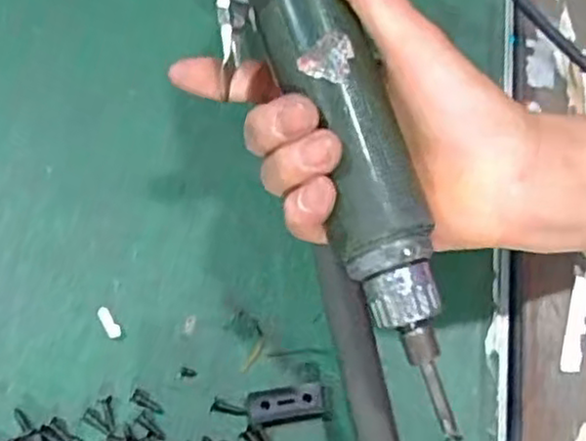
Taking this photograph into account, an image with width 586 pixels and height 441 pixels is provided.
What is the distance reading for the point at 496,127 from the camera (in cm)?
26.8

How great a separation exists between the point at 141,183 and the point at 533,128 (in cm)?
20.9

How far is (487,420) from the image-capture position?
33.4cm

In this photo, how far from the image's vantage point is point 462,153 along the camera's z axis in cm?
27.0

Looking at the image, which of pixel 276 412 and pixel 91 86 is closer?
pixel 276 412

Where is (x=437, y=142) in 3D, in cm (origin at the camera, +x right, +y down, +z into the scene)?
(5.6, -3.0, 27.4)

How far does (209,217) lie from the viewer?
38.0cm

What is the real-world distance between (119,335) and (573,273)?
0.23 metres

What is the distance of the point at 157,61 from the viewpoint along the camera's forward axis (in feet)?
1.34

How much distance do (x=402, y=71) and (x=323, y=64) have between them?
3.1 centimetres

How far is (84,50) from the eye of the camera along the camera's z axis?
414mm

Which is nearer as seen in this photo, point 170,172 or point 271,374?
point 271,374

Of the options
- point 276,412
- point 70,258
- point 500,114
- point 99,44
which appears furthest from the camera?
point 99,44

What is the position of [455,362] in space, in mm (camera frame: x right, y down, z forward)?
(78, 68, 343)

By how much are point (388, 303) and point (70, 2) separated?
28.0 cm

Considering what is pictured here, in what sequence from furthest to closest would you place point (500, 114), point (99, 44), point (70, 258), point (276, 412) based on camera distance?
point (99, 44)
point (70, 258)
point (276, 412)
point (500, 114)

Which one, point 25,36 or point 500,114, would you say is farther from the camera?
point 25,36

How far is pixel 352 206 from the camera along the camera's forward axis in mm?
262

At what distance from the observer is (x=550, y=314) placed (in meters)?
0.34

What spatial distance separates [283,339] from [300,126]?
0.13 meters

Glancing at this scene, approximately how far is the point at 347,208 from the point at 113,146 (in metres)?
0.18

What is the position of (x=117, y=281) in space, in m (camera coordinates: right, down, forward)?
(-0.089, 0.031, 0.370)

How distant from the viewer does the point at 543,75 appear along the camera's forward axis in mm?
385
